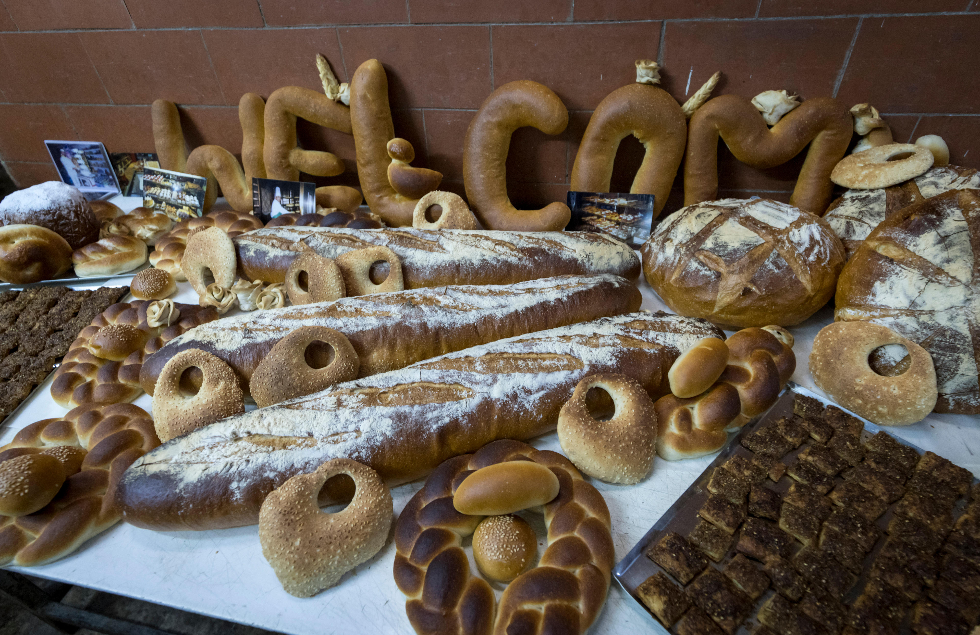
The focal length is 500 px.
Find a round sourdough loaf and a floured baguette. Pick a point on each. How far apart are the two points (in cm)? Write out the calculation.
Round sourdough loaf: at (743, 262), depth ≈ 77.3 cm
Floured baguette: at (395, 420), depth ≈ 60.9 cm
Gap in the image plane ≈ 55.4 cm
Depth gap = 77.3 - 60.9 = 16.4 cm
Distance = sqrt(gap in the image plane^2 + depth gap^2) = sqrt(55.4^2 + 16.4^2) = 57.8 cm
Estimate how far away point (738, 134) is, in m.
0.928
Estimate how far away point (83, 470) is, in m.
0.621
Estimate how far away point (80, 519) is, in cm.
57.7
